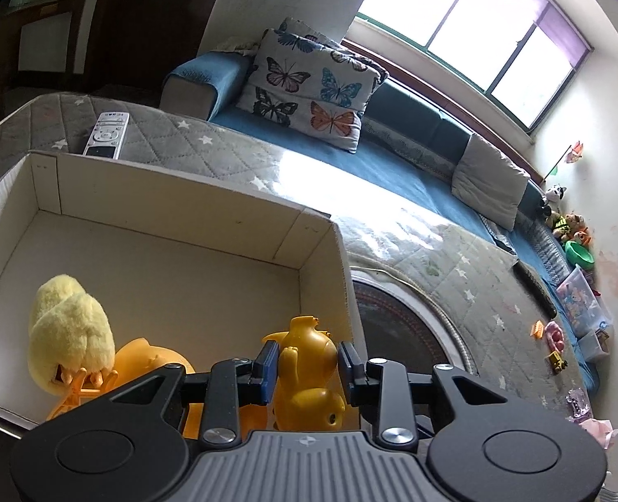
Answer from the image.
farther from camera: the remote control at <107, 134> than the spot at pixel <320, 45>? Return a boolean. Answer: False
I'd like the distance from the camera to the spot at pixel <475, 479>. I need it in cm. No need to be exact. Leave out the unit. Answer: 4
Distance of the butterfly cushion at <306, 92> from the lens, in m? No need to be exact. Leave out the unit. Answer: 1.31
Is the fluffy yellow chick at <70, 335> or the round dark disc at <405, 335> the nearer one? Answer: fluffy yellow chick
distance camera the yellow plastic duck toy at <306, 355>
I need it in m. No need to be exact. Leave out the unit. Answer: 0.13
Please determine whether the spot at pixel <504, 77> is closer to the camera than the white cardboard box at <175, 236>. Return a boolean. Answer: False
